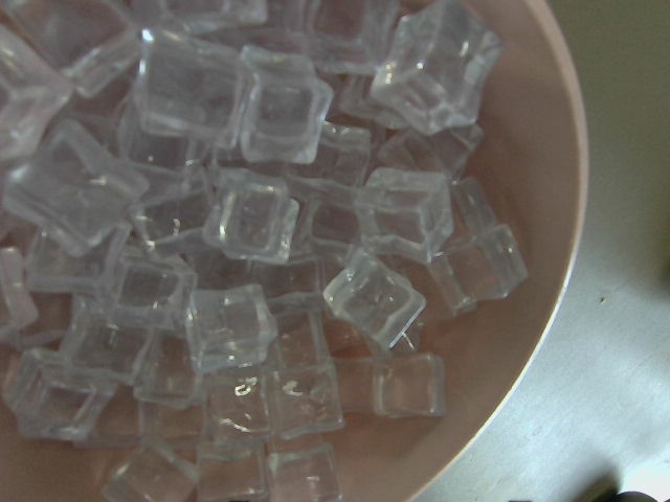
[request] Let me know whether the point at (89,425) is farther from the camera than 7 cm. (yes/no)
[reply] yes
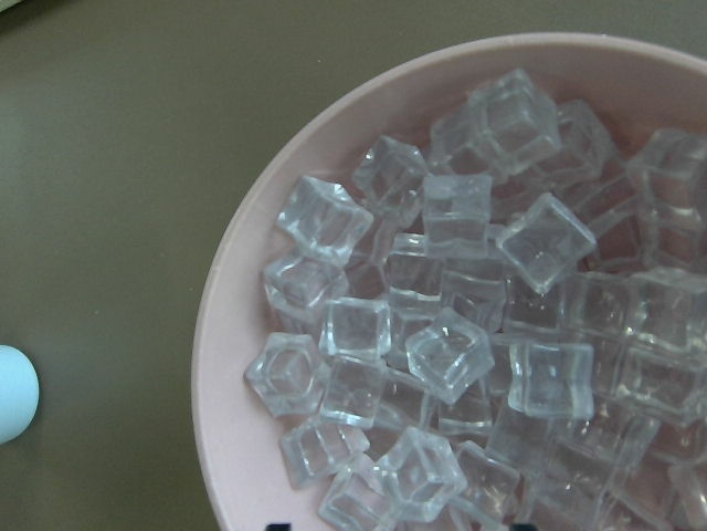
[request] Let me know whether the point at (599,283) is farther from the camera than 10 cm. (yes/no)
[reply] yes
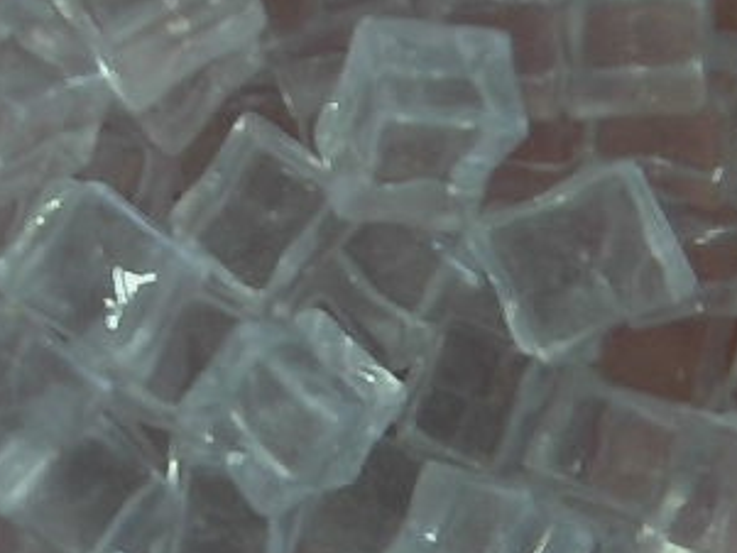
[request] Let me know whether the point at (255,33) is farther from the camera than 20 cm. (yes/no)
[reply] no
